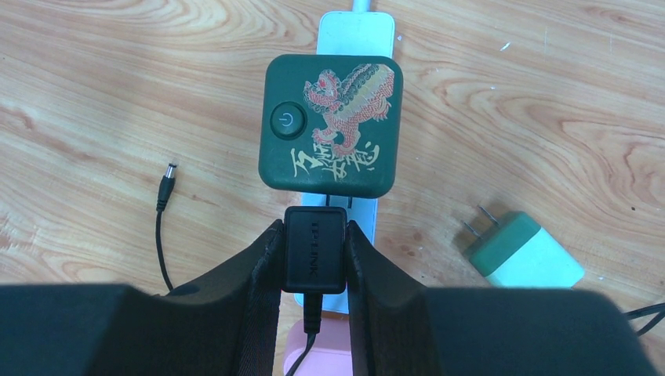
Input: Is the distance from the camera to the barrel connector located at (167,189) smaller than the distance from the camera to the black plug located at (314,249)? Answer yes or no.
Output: no
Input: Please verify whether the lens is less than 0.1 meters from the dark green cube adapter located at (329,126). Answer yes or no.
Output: no
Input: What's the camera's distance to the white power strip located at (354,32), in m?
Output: 0.19
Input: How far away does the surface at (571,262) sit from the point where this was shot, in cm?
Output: 17
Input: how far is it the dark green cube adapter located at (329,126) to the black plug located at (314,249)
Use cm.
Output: 5
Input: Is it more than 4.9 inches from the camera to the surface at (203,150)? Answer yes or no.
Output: yes
